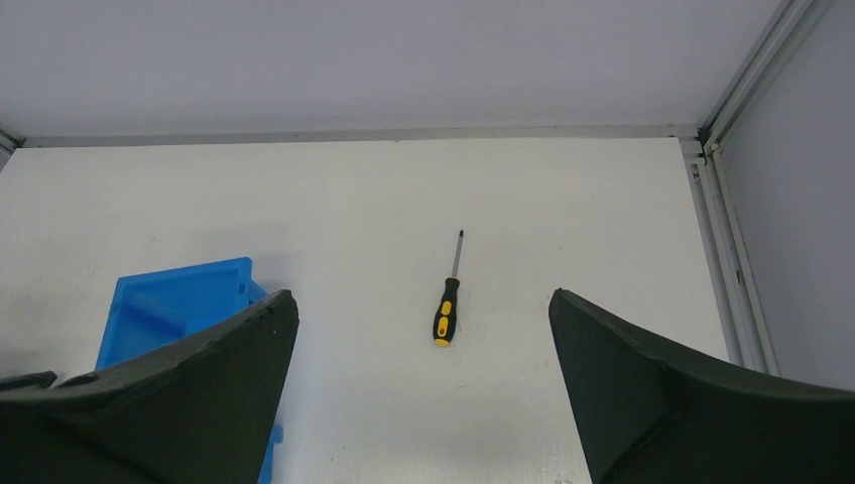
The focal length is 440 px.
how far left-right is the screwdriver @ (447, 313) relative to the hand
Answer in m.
Right by 0.023m.
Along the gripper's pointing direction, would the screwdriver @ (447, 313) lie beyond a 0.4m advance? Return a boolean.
False
